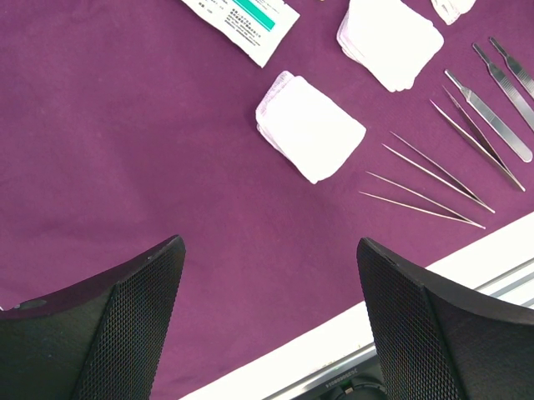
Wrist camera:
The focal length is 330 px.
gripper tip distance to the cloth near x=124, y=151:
0.14 m
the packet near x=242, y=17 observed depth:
0.22 m
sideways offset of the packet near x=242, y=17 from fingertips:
0.02 m to the left
